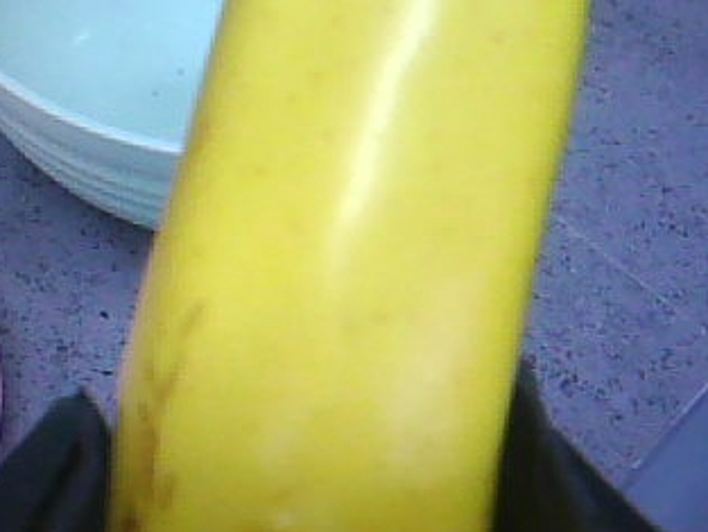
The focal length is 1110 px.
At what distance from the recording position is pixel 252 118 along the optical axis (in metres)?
0.104

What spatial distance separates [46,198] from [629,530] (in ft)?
1.023

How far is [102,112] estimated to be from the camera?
384 mm

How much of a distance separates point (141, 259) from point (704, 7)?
26.7 cm

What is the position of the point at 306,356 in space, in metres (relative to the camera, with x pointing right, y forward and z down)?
(-0.004, 0.098, 0.008)

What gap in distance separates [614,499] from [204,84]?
0.185 ft

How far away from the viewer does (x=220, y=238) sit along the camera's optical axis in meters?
0.102

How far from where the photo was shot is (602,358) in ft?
1.216

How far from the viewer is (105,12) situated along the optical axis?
40.3 centimetres

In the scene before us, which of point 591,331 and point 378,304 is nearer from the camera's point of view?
point 378,304

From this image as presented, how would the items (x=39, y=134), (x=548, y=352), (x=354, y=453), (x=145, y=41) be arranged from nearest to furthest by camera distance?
(x=354, y=453) → (x=39, y=134) → (x=548, y=352) → (x=145, y=41)

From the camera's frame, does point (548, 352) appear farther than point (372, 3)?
Yes

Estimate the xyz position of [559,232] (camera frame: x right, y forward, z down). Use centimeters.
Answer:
(7.3, 39.8, -1.2)

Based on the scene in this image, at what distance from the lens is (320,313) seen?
0.324 ft

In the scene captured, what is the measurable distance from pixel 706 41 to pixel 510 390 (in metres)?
0.390

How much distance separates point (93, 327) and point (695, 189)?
225 millimetres

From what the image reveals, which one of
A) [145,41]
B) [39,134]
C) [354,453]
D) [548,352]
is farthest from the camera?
[145,41]

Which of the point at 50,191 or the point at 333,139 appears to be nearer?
the point at 333,139

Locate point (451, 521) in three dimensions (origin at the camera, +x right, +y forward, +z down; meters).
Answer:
(0.009, 0.103, 0.023)

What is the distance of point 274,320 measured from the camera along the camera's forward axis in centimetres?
9.9

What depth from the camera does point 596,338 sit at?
1.229 ft

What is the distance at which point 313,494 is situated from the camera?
0.317 feet
